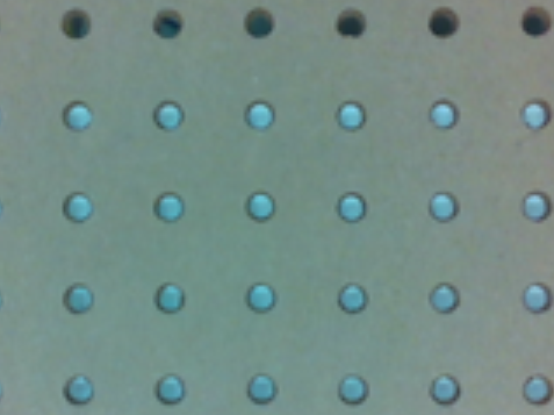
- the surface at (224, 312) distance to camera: 291 mm
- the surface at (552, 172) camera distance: 299 mm
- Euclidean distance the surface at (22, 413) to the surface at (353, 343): 93 mm
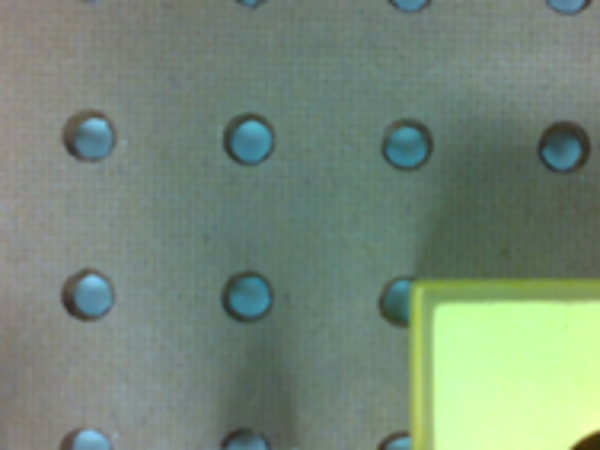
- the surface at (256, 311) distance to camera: 158 mm
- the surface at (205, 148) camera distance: 155 mm
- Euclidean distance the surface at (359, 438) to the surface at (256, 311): 26 mm
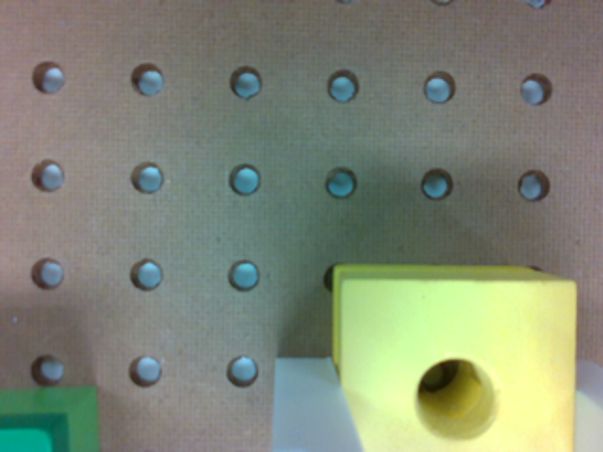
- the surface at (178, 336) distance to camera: 150 mm
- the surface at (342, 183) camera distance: 152 mm
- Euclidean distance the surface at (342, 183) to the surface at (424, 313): 47 mm
